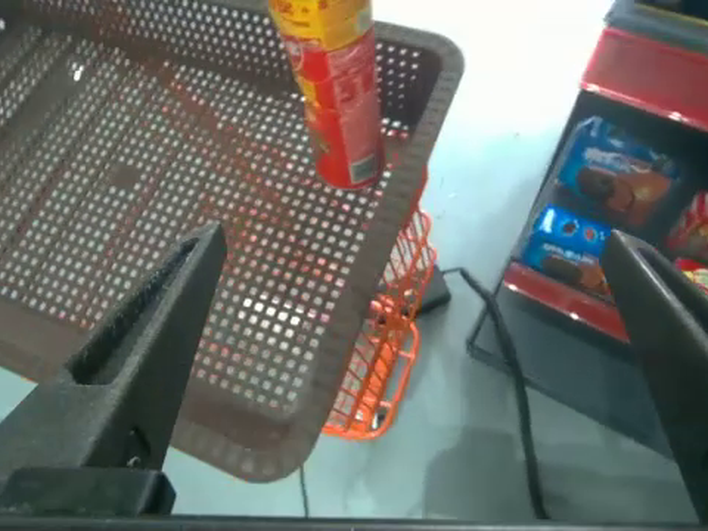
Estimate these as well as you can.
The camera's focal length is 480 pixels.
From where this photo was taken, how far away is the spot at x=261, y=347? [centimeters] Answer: Roughly 39.1 centimeters.
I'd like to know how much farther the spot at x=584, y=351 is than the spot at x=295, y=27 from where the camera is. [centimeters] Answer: Roughly 72.7 centimeters.
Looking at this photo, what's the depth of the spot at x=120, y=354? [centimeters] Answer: Roughly 8.9 centimeters.
